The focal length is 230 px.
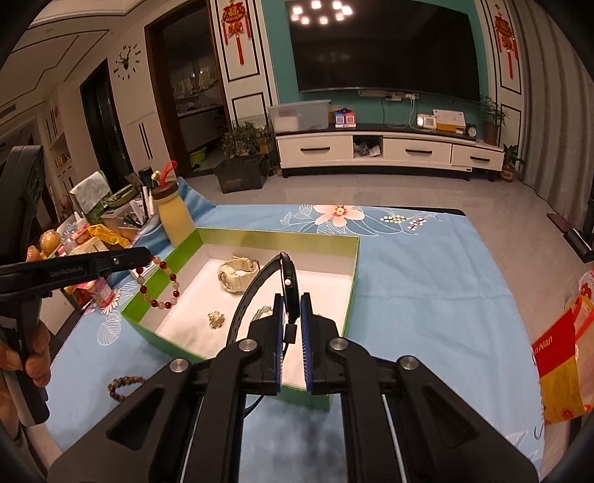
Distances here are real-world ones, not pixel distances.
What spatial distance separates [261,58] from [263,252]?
2.025 m

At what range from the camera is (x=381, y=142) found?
5.214 ft

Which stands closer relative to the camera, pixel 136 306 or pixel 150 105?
pixel 136 306

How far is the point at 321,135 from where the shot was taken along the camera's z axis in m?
1.618

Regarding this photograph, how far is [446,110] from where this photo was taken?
1442mm

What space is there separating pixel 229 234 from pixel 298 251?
0.386ft

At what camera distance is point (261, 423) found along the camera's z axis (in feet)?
0.597

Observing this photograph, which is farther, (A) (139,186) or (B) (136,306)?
(A) (139,186)

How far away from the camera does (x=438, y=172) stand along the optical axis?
1.608m

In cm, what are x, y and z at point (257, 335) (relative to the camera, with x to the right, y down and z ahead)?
(-1.4, 3.7, 8.5)

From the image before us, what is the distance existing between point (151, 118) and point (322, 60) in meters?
2.019

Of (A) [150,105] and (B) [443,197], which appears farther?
(A) [150,105]

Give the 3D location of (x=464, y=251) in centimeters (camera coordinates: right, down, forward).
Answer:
(31.4, 1.8, 33.3)

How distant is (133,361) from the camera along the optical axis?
24.4 centimetres

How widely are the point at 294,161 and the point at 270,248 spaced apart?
1600 millimetres

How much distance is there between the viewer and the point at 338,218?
477mm

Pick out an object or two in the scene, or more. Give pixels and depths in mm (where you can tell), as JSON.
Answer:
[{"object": "black watch", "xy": [288, 286]}, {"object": "gold brooch", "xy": [216, 320], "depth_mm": 291}]

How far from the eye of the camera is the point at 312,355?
7.3 centimetres
